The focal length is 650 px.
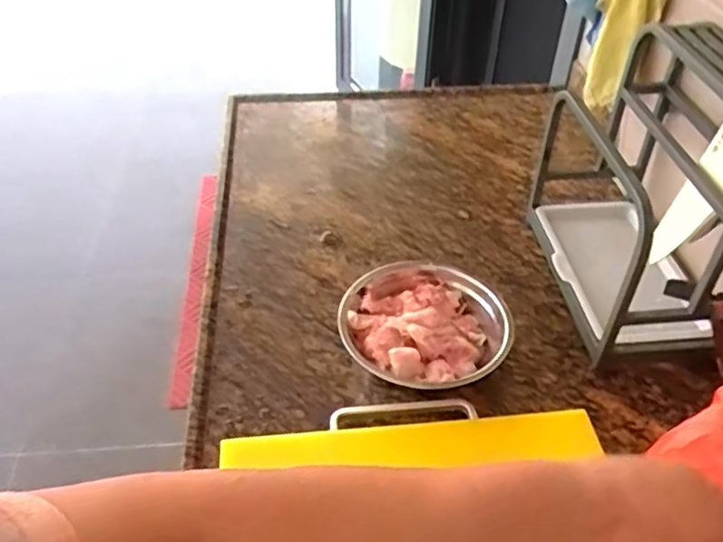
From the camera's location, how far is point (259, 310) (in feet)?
2.611

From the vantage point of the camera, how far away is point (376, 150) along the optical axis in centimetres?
128.1

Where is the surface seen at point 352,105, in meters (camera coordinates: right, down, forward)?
(-0.022, -0.397, 1.558)

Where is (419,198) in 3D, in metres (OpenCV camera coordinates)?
(0.095, -0.118, 1.062)

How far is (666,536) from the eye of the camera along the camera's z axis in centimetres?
36.5

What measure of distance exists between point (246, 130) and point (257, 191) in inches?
15.87

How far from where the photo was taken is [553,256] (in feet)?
2.705

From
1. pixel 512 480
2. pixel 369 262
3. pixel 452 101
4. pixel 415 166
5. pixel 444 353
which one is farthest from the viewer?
pixel 452 101

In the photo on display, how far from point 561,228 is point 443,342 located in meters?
0.337

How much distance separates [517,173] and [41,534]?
100.4cm

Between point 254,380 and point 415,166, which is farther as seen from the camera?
point 415,166

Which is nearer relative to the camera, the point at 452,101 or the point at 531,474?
the point at 531,474

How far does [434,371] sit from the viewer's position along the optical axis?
0.669 meters

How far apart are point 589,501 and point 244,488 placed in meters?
0.188

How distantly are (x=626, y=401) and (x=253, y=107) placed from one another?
46.02 inches

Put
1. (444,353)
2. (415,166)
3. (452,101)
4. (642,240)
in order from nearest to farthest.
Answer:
1. (642,240)
2. (444,353)
3. (415,166)
4. (452,101)

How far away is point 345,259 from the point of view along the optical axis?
0.907 metres

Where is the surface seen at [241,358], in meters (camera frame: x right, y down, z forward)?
(-0.133, 0.097, 0.721)

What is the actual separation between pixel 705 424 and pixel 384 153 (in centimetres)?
88.6

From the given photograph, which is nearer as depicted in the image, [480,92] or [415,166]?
[415,166]

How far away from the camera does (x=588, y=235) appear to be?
3.045 ft

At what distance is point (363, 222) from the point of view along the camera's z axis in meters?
1.012

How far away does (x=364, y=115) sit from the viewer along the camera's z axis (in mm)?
1479
